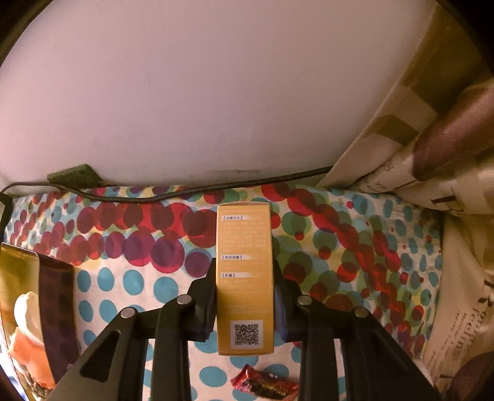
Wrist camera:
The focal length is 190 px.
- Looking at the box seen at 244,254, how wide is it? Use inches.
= 1.2
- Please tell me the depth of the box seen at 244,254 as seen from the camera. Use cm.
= 10.1
